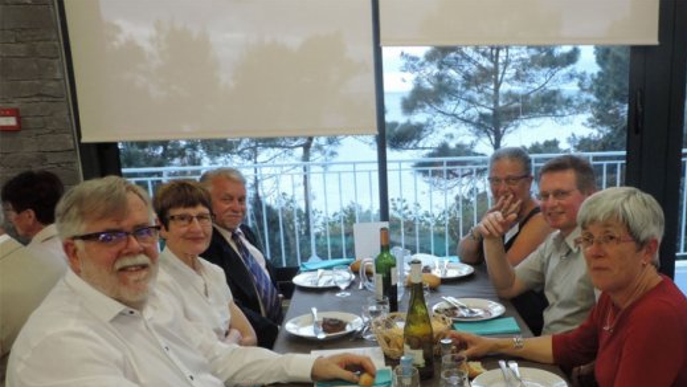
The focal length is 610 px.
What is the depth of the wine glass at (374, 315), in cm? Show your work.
Opposite edges: (380, 299), (365, 339)
Real size ~ 14.1 cm
Apparent size = sqrt((380 - 365)**2 + (339 - 299)**2) = 43 px
Distance = focal length * real size / apparent size = 610 * 14.1 / 43 = 200.0 cm
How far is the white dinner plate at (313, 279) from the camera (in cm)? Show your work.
Opposite edges: (292, 280), (333, 279)
Real size ~ 18.2 cm
Apparent size = sqrt((333 - 292)**2 + (280 - 279)**2) = 41 px
Distance = focal length * real size / apparent size = 610 * 18.2 / 41 = 270.8 cm
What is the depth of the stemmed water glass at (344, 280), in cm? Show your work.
Opposite edges: (345, 267), (345, 297)
Real size ~ 12.8 cm
Apparent size = 297 - 267 = 30 px
Distance = focal length * real size / apparent size = 610 * 12.8 / 30 = 260.3 cm
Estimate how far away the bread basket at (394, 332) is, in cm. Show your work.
Opposite edges: (377, 344), (447, 317)
Real size ~ 20.7 cm
Apparent size = sqrt((447 - 377)**2 + (344 - 317)**2) = 75 px
Distance = focal length * real size / apparent size = 610 * 20.7 / 75 = 168.4 cm
